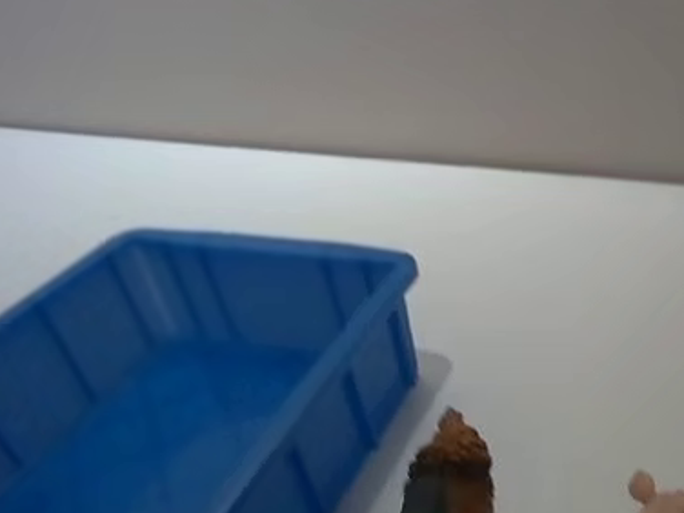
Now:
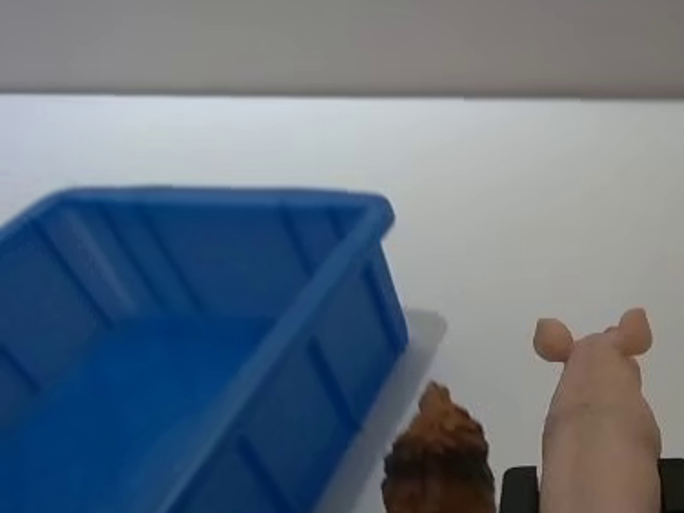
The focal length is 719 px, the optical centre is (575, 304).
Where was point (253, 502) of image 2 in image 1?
[294, 500]
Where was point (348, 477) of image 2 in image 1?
[364, 488]
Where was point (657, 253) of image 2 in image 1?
[634, 315]
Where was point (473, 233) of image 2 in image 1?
[477, 287]
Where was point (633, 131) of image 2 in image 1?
[620, 206]
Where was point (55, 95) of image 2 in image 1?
[97, 132]
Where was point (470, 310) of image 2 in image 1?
[471, 353]
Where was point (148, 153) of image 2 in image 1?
[185, 193]
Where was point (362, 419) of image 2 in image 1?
[377, 440]
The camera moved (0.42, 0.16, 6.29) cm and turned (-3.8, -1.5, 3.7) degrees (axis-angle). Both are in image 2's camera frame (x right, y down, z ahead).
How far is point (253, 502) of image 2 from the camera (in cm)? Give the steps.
Match in image 1: (294, 500)
Lens distortion: small
With the camera's turn undone = (294, 500) rotated by (3.8, 1.5, -3.7) degrees = (331, 465)
Parallax in x = 331 - 253 = 78 px
Pixels from centre = 331 - 575 = -244 px
Depth = (focal length · move right - pixels from centre · move ahead) / parallax = (719 · 0.42 - (-244) · 6.29) / 78 = (301.98 - (-1534.76)) / 78 = 1836.74 / 78 = 23.5 cm
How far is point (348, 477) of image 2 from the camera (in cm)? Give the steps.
Match in image 1: (364, 488)
Lens distortion: small
With the camera's turn undone = (364, 488) rotated by (3.8, 1.5, -3.7) degrees = (398, 449)
Parallax in x = 398 - 348 = 50 px
Pixels from centre = 398 - 575 = -177 px
Depth = (focal length · move right - pixels from centre · move ahead) / parallax = (719 · 0.42 - (-177) · 6.29) / 50 = (301.98 - (-1113.33)) / 50 = 1415.31 / 50 = 28.3 cm
